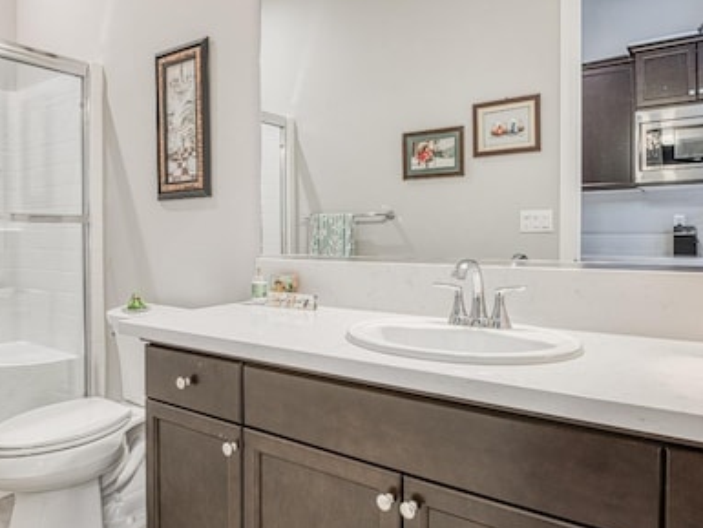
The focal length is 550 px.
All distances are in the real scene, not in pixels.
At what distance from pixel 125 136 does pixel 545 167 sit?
1.81m

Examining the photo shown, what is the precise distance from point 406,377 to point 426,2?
3.69ft

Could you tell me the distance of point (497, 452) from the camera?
0.96 m

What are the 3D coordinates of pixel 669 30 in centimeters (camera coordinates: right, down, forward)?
(71, -53, 128)

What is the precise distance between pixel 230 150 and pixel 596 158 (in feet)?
4.04

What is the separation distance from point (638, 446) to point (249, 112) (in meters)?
1.59

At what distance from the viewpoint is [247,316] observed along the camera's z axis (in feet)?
5.21

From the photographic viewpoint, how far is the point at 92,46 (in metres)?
2.49

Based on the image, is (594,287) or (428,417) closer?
(428,417)

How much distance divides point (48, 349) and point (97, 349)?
0.21 metres

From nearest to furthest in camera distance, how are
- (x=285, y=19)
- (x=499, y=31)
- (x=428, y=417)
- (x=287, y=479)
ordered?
(x=428, y=417) → (x=287, y=479) → (x=499, y=31) → (x=285, y=19)

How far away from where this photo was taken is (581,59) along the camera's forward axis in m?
1.37

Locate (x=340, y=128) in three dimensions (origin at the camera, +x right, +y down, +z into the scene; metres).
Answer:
(-0.04, -0.44, 1.77)

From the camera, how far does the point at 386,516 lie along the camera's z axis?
108 cm

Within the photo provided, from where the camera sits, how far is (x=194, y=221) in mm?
2150

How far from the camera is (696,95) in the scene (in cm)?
127

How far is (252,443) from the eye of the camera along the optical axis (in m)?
1.27

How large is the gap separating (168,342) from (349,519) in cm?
63

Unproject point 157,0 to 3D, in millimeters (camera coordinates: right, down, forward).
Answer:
(-808, -1096, 2202)

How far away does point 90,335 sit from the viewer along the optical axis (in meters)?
2.50

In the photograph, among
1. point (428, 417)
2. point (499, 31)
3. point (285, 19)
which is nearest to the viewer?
point (428, 417)

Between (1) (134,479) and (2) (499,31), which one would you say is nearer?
(2) (499,31)
